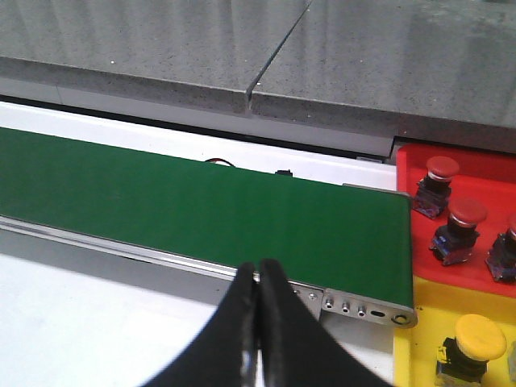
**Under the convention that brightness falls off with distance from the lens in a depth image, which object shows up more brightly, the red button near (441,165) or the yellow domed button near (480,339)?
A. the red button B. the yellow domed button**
B

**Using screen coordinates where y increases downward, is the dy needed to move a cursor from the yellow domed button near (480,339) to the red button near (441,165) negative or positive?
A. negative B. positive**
A

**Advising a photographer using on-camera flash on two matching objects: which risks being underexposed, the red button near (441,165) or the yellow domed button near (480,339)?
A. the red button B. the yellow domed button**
A

